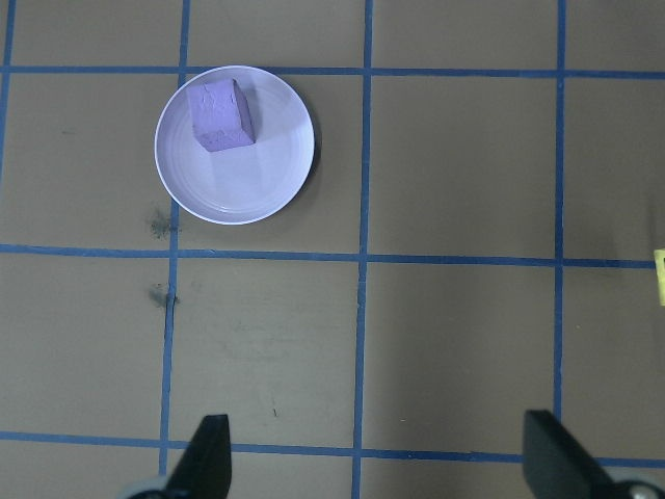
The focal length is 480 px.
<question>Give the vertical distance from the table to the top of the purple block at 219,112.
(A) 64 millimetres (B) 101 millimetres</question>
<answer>A</answer>
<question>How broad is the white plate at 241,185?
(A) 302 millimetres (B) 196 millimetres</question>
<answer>B</answer>
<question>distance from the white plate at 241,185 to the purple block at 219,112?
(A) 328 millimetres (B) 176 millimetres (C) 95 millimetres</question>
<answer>C</answer>
